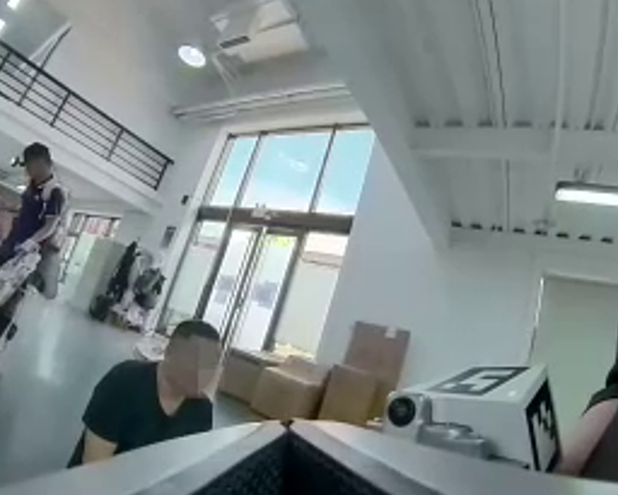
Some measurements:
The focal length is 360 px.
The camera depth at the spot at [327, 47] is 179 cm.
The straight-line distance between the spot at [10, 114] and the spot at [394, 228] is 577 cm.
The spot at [317, 100] lies at roughly 537 cm from the camera.
Between the spot at [112, 162] and the spot at [394, 228], the object deeper in the scene is the spot at [112, 162].
Measured from the camera, the spot at [97, 10] is 497 cm away.
For the spot at [10, 114] versus the spot at [39, 402], the deeper object is the spot at [10, 114].
